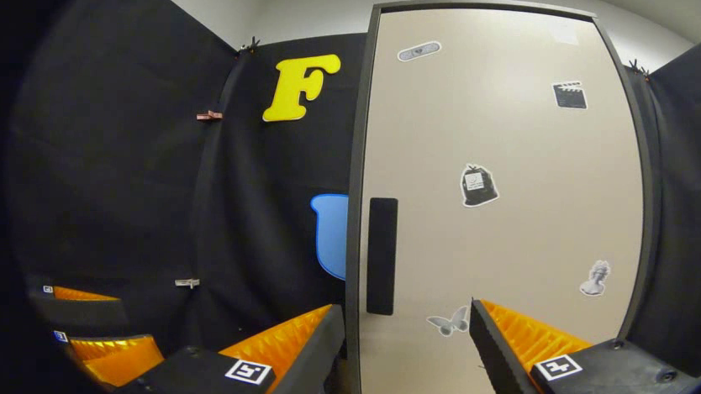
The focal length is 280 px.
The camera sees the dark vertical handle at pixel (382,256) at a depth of 0.277 m.
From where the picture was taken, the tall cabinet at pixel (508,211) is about 0.239 m away.
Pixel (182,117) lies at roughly 0.804 m from the camera.
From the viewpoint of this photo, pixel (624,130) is 0.180 m away.
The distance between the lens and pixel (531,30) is 0.239 m.
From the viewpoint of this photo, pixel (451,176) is 0.266 m away.
